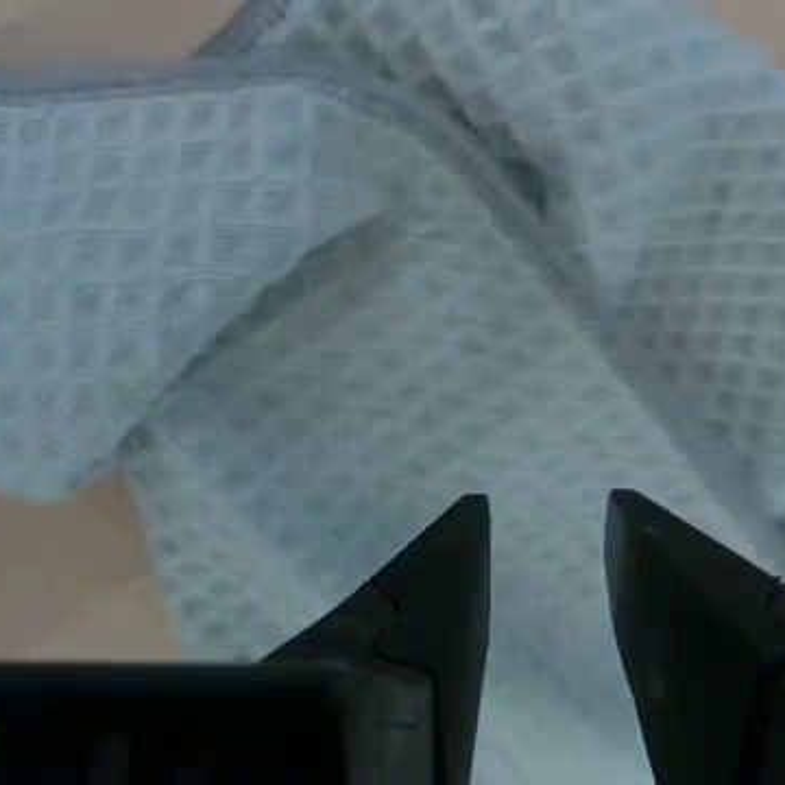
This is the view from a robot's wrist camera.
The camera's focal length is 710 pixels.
Estimate how much forward motion is left before the fingertips come level with the towel @ (417,328).
A) 3.1 centimeters
B) 0.8 centimeters
C) 1.6 centimeters
D) 0.4 centimeters
A

Where do I need to move, side to side and up and down, to be pointing at the towel @ (417,328)?
A) 1.9 centimeters to the left, then 2.3 centimeters down
B) 1.9 centimeters to the left, then 2.3 centimeters up
B

